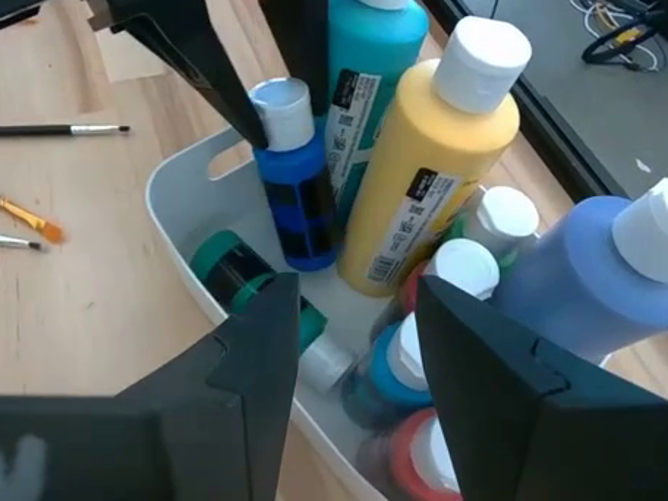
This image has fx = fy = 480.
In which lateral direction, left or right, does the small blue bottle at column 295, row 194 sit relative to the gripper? Left.
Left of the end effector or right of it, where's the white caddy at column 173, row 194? Left.
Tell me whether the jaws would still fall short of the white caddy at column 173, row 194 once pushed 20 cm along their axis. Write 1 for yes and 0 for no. 0
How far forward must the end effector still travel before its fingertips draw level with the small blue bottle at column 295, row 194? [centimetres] 12.1 cm.
